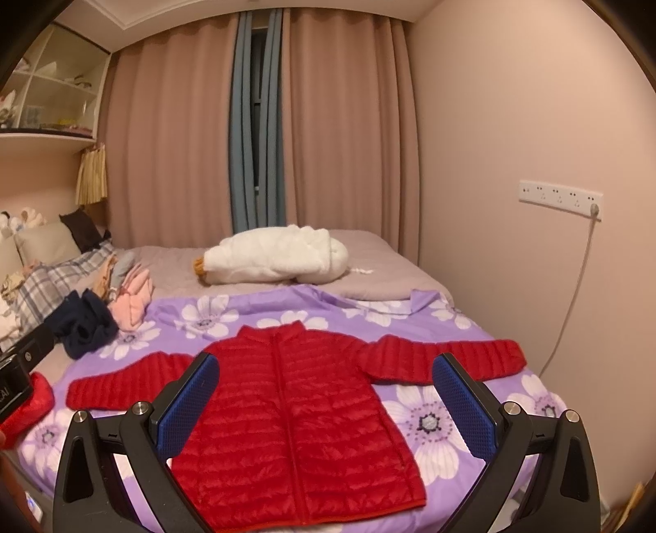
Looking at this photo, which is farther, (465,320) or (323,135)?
(323,135)

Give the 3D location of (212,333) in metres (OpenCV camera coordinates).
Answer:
(-0.324, 0.158, 0.642)

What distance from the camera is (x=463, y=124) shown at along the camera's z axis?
873 mm

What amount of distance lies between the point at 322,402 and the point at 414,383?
17.3cm

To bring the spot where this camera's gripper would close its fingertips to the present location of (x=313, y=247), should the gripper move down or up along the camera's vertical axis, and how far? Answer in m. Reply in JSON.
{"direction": "up", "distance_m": 0.135}

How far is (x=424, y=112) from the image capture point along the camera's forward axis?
1.146 meters

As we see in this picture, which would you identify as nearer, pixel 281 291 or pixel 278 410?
pixel 278 410

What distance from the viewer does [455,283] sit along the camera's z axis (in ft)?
3.802

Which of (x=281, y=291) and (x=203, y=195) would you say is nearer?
(x=281, y=291)

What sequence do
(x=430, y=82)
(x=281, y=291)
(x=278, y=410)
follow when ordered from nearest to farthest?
(x=278, y=410)
(x=281, y=291)
(x=430, y=82)

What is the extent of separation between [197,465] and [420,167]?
159.9 cm

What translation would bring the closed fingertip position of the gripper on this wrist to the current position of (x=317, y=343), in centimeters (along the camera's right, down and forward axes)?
(-2.4, 11.5, 43.1)

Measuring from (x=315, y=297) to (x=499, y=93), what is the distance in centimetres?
104.7

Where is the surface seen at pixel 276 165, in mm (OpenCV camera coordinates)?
(-303, -665, 1380)

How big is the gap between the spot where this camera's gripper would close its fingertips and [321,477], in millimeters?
244

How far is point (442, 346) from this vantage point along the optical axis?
50.1cm

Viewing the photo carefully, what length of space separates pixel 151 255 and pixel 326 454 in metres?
1.379

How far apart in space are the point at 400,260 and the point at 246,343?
2.304 feet

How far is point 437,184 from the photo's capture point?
1.201 m

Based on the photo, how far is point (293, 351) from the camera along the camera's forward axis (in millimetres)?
541

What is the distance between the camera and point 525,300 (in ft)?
2.301

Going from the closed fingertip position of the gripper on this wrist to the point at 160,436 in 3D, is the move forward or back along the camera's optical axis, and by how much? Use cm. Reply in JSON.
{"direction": "back", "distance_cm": 7.4}

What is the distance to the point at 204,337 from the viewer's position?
61.8 cm

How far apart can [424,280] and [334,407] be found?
58.8 centimetres

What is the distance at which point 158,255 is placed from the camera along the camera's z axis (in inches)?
46.21

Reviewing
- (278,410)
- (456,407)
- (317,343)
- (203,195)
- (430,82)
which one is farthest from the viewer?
(203,195)

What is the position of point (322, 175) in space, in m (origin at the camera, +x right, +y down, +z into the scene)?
(-0.033, -0.598, 1.405)
